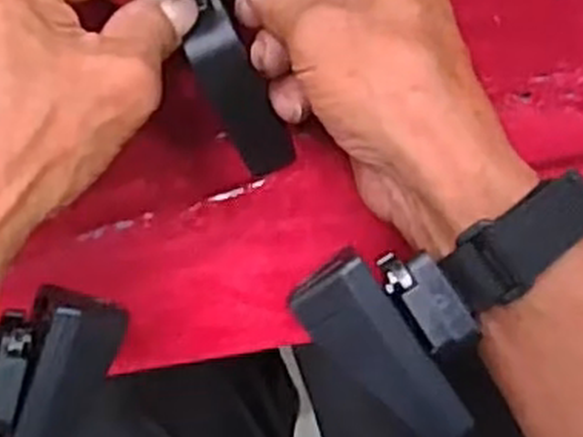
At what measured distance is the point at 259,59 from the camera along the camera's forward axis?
34.8cm

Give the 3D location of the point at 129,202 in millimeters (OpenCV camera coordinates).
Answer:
(-65, -8, 387)

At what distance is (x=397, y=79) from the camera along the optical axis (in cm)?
29.4

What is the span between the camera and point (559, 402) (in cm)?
29.1

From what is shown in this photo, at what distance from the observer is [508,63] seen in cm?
38.0

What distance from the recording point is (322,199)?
14.80 inches

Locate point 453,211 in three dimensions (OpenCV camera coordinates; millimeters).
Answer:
(54, -2, 290)

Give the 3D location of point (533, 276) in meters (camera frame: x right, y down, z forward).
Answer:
(0.078, 0.018, 0.281)

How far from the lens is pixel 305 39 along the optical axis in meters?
0.309

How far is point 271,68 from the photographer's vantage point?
1.139 feet

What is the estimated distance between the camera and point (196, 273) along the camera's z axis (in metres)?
0.388

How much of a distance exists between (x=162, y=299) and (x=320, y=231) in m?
0.072

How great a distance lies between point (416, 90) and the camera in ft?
0.958
